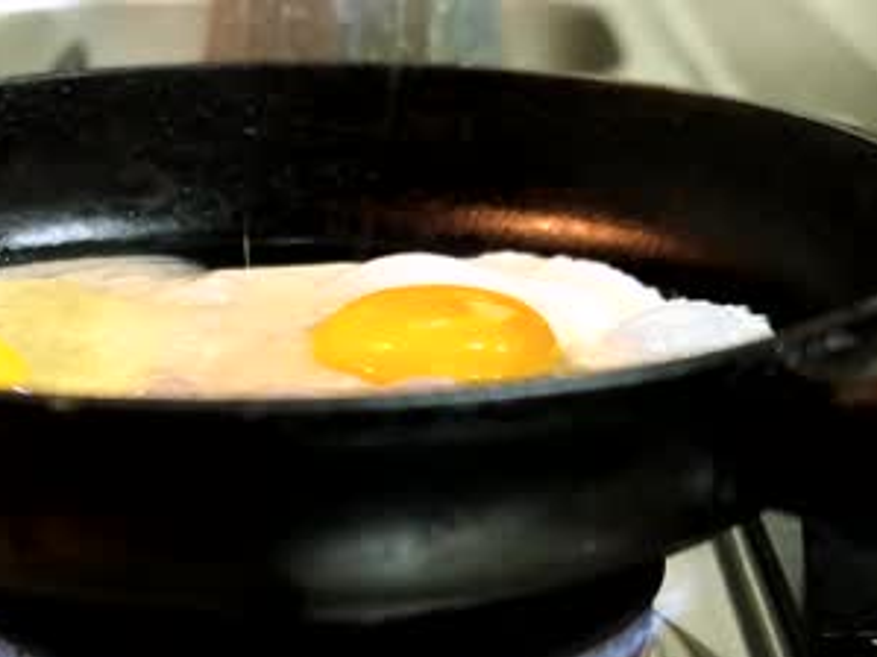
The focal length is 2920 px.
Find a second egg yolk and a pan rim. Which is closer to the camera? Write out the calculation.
Second egg yolk: pixel (435, 335), depth ≈ 53.6 cm
Pan rim: pixel (244, 406), depth ≈ 40.1 cm
Comparison: 40.1 < 53.6
Closer: pan rim
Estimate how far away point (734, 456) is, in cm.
42.6
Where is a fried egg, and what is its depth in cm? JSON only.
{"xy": [262, 324], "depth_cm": 58.3}
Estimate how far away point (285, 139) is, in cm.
62.1
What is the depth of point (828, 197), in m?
0.542
